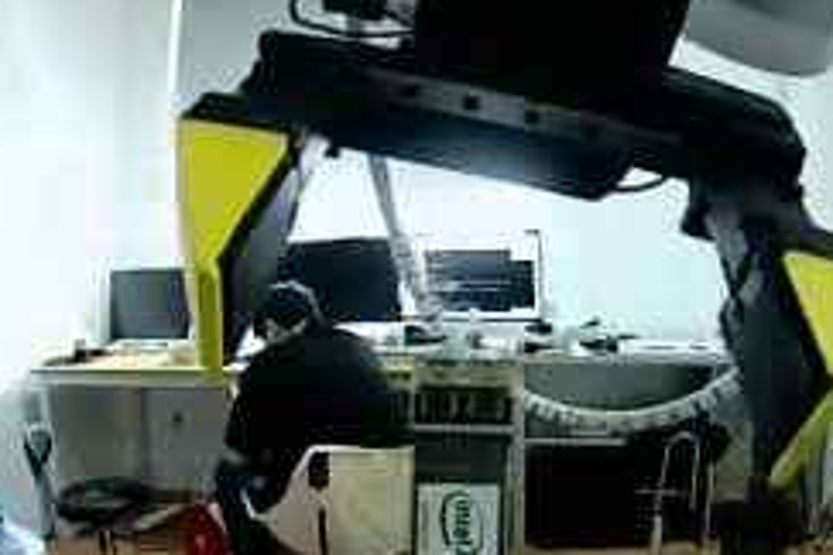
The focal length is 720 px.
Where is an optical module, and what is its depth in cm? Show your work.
Position in the image: (457, 539)
Endpoints: (413, 545), (505, 546)
Span in pixels = sqrt((505 - 413)**2 + (546 - 545)**2) = 92 px
Real span ~ 1.5 cm
Depth = focal length * real span / span in pixels = 720 * 1.5 / 92 = 11.7 cm
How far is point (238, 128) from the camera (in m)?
0.112
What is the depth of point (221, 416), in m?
3.167
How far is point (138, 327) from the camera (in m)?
3.133
